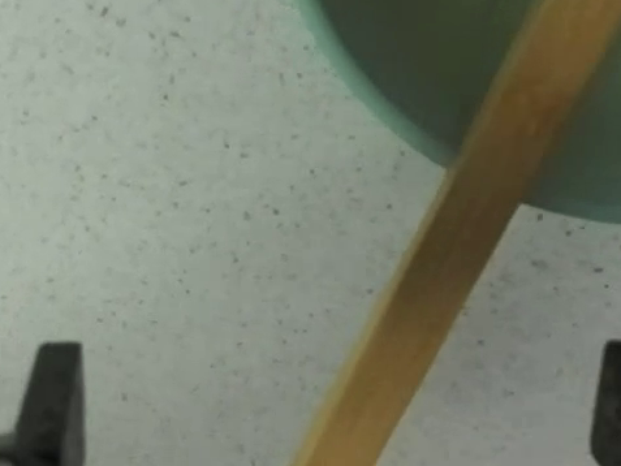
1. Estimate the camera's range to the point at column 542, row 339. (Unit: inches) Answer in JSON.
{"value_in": 13.6}
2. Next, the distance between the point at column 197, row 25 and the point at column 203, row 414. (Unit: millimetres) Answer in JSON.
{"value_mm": 157}
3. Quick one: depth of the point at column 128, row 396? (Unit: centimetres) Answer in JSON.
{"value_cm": 36.4}
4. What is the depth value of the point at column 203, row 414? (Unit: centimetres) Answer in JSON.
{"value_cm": 36.8}
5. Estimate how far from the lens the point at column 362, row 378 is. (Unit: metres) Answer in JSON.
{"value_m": 0.210}
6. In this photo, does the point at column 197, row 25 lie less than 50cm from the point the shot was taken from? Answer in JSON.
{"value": true}
